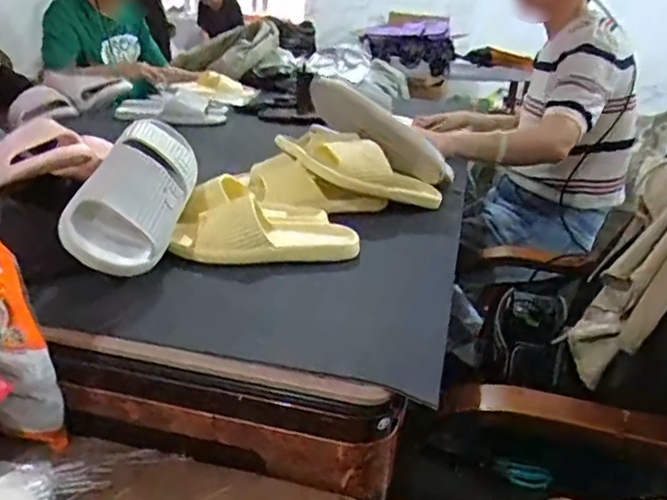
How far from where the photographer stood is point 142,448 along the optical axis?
595 mm

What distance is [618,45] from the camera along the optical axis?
143.4 cm

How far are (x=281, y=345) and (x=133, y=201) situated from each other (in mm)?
260

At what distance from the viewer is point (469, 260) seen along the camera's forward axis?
4.184ft

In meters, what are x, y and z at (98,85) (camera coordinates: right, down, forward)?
(-0.477, -0.334, 1.233)

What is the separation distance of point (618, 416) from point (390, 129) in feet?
1.776

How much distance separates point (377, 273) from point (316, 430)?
10.81 inches

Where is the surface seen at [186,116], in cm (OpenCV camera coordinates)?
(-40.6, -37.0, 167.9)

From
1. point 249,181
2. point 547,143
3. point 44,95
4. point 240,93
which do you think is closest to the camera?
point 249,181

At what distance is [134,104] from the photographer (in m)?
1.633

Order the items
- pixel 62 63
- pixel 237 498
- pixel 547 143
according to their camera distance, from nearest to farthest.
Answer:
pixel 237 498 → pixel 547 143 → pixel 62 63

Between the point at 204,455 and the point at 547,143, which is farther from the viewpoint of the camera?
the point at 547,143

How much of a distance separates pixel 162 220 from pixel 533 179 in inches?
40.31

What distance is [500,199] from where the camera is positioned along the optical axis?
4.924 ft

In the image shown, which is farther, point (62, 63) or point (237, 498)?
point (62, 63)

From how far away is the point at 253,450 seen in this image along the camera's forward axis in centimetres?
56.7

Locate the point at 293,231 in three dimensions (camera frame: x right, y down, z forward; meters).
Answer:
(-0.054, -0.024, 0.815)

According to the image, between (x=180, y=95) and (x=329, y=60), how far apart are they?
998mm

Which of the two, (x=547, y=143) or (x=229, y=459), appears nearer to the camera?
(x=229, y=459)

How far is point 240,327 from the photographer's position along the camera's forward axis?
761 mm

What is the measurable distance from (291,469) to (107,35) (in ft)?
6.818

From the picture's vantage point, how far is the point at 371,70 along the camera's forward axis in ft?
7.833

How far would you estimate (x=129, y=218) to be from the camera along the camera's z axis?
2.112 ft
